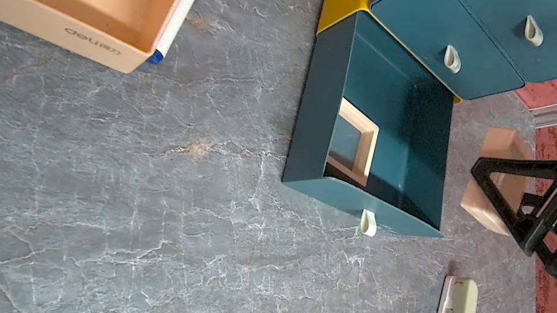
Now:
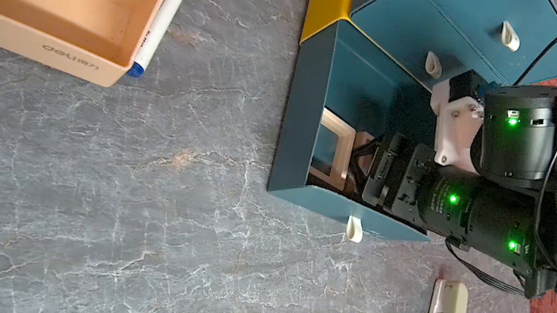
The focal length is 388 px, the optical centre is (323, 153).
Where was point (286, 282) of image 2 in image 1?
[300, 274]
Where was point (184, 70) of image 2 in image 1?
[202, 59]
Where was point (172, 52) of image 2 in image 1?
[191, 40]
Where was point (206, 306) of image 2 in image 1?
[222, 297]
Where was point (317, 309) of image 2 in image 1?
[330, 303]
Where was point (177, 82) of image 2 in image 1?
[195, 71]
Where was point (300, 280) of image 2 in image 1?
[314, 273]
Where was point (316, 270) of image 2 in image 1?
[329, 263]
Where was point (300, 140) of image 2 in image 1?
[316, 131]
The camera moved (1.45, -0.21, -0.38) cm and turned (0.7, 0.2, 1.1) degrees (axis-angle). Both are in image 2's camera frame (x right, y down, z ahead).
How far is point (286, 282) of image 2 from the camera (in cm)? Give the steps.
Same point in image 1: (300, 274)
Lens distortion: small, but non-square pixels can throw off triangulation
Estimated depth ≈ 37.2 cm
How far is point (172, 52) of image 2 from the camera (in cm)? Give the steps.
Same point in image 1: (191, 40)
Lens distortion: small, but non-square pixels can throw off triangulation
Estimated depth ≈ 32.7 cm
